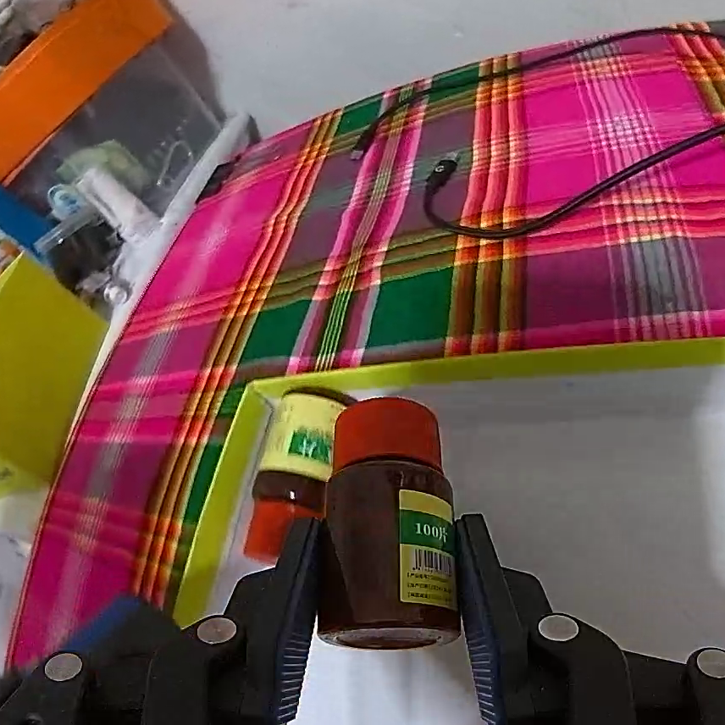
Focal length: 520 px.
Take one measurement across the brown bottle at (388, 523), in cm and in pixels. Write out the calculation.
Real span ≈ 2.7 cm
Edge pixels: (327, 523), (451, 523)
Span in pixels = 451 − 327 = 124 px
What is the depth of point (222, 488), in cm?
16.5
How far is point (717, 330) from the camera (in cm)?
14.4
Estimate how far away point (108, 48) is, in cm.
32.9
